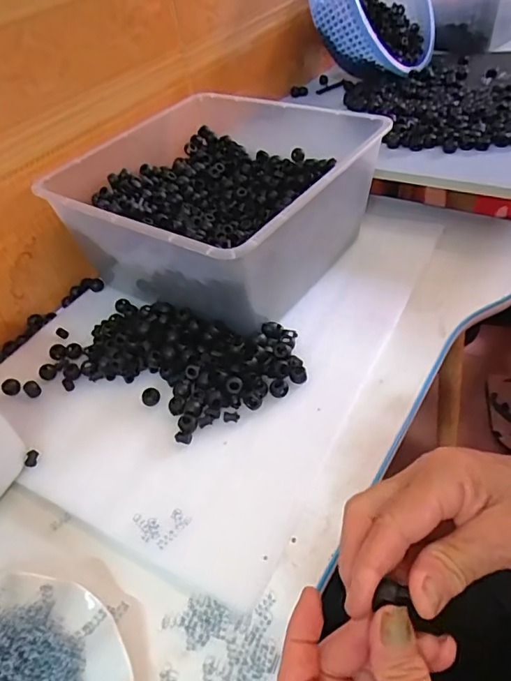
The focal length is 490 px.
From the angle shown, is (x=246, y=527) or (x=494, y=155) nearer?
(x=246, y=527)

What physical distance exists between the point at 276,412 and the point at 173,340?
13.3cm

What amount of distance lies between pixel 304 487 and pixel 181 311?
0.230 m

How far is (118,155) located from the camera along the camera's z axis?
618mm

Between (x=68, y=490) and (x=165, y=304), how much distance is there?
8.58 inches

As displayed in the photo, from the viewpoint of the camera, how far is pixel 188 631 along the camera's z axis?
13.60 inches

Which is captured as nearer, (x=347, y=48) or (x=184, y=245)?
(x=184, y=245)

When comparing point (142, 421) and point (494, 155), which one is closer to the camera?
point (142, 421)

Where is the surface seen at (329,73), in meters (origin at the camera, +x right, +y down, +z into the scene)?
(0.146, -0.528, 0.978)

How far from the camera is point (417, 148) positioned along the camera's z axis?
2.247 feet

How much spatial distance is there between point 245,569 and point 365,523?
137 millimetres

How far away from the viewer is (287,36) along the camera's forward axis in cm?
90.1

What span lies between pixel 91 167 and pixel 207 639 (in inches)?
20.20

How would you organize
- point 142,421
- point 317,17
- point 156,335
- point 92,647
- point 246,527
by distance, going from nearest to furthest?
point 92,647
point 246,527
point 142,421
point 156,335
point 317,17

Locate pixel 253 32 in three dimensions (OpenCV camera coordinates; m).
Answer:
(-0.004, -0.518, 0.831)

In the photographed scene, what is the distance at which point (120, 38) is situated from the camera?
59.8cm

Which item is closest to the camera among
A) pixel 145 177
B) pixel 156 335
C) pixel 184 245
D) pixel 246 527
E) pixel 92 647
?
pixel 92 647

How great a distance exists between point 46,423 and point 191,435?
14.9 cm

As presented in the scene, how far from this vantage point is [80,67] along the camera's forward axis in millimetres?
562

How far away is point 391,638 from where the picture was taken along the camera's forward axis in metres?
0.230

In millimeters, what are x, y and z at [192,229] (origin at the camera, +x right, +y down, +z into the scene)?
(-77, -135, 601)

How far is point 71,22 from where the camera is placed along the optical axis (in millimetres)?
534

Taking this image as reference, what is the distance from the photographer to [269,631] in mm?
339
